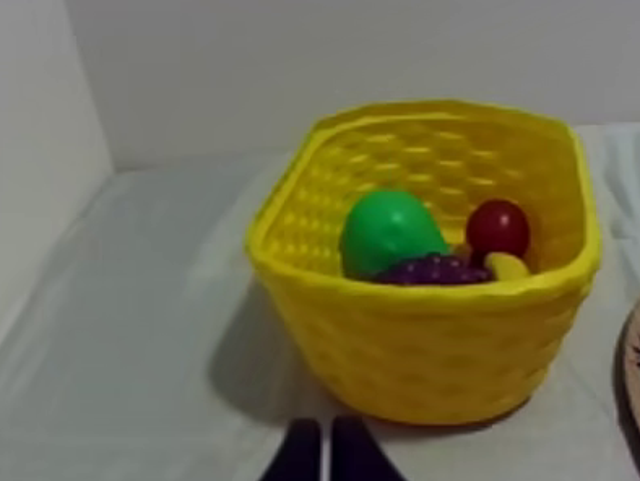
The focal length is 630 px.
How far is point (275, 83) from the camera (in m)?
0.66
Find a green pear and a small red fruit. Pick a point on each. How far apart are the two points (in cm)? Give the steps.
Green pear: at (392, 229), depth ≈ 38.6 cm
Small red fruit: at (497, 228), depth ≈ 44.0 cm
Offset across the image ≈ 8.6 cm
Depth offset = 44.0 - 38.6 = 5.4 cm
Total distance = sqrt(offset across the image^2 + depth offset^2) = sqrt(8.6^2 + 5.4^2) = 10.2 cm
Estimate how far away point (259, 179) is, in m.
0.64
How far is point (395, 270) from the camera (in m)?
0.36
